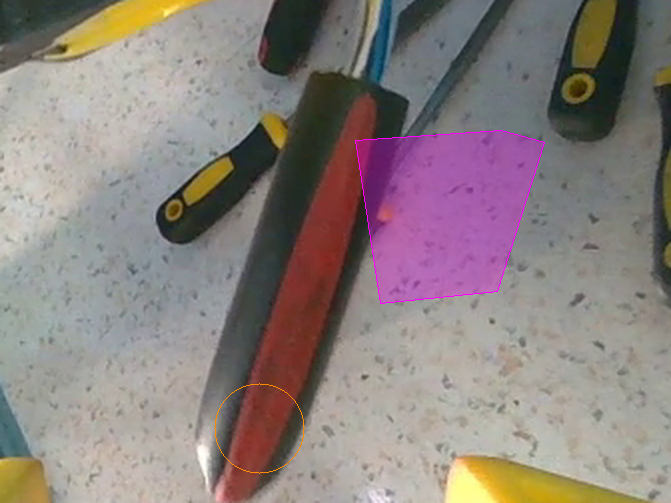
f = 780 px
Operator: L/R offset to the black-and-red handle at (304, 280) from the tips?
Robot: Best guess: 0.3 inches right.
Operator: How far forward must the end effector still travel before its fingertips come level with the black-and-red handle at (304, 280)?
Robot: 1.0 inches ahead.
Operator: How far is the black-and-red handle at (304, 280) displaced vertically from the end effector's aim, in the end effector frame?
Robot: About 0.6 inches up.
